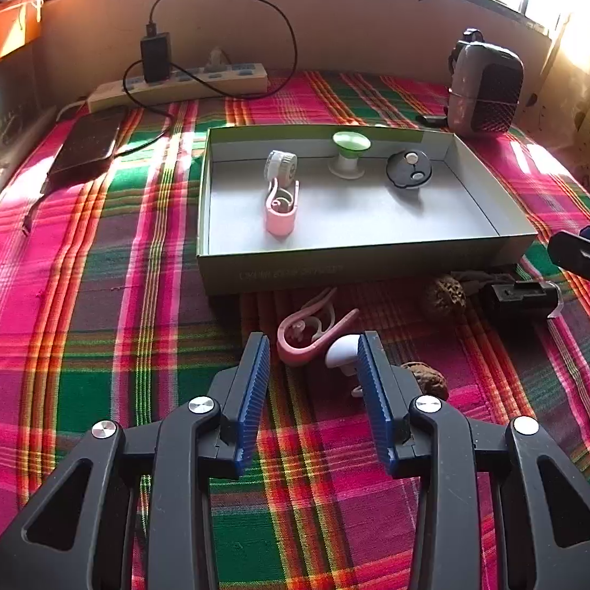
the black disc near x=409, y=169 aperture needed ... 4.1 centimetres
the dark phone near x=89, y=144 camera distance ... 27.4 centimetres
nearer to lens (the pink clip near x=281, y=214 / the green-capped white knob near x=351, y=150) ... the pink clip
